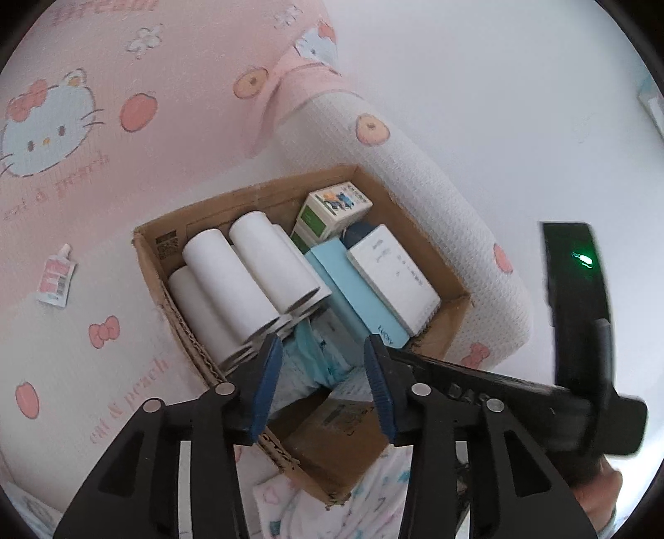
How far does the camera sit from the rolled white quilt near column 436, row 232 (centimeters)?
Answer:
Around 33.2 cm.
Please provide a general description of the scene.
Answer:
An open container filled with white rolls, small packages and other items rests on a pink and white fabric printed with cartoon cats, bows and fruit. Black gripper fingers with blue inner edges extend into view from the bottom. Part of a person's hand is visible near the lower right.
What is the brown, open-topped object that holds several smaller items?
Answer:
It is an open cardboard box.
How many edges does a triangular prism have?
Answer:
A triangular prism has nine edges.
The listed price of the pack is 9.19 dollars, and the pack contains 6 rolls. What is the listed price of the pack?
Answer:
The listed price of the pack is 9.19 dollars.
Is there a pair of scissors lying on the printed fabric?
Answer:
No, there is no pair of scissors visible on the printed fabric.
